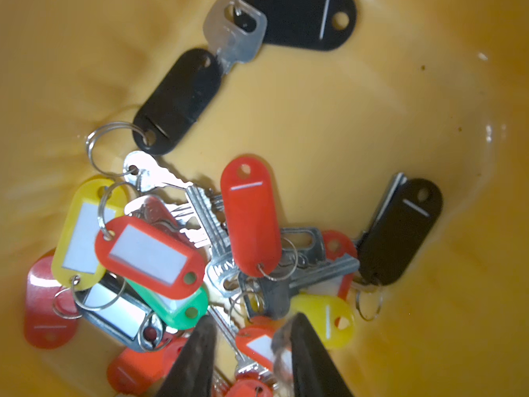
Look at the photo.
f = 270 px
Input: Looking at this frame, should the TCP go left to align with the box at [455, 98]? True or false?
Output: False.
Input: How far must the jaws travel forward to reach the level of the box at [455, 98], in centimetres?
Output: 4.8 cm.
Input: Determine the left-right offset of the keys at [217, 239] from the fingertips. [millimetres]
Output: 17 mm left.
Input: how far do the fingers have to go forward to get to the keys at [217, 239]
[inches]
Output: 1.3 in.
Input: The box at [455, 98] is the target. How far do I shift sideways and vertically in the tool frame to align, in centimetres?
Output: 8.2 cm right / 6.4 cm up.
